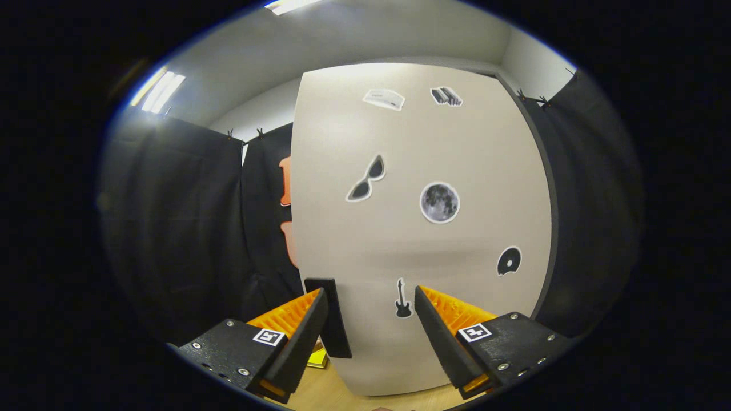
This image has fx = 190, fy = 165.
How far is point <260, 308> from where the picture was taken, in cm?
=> Its depth is about 70 centimeters.
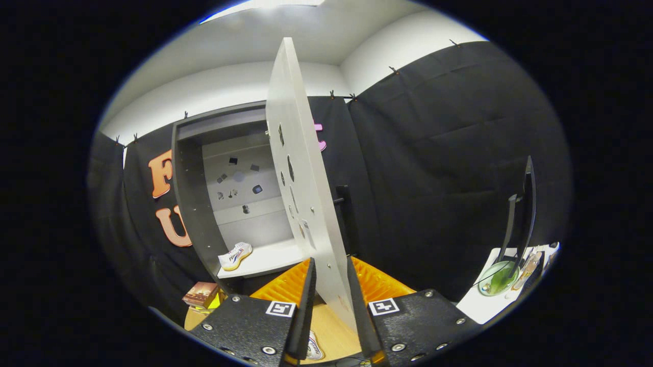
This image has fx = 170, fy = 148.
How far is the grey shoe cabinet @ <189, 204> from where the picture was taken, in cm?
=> Its depth is about 39 centimeters.
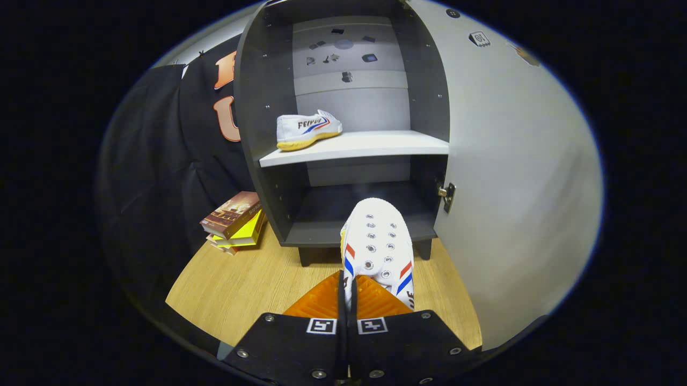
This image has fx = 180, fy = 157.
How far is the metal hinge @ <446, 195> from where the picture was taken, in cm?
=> Its depth is about 27 centimeters.
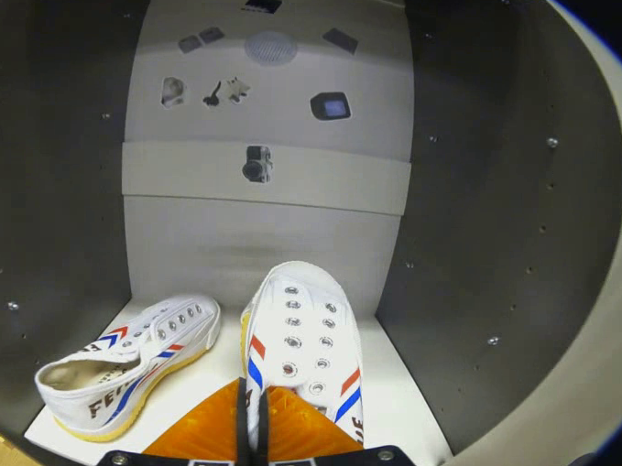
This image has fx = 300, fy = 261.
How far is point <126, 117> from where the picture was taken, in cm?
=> Its depth is about 27 centimeters.
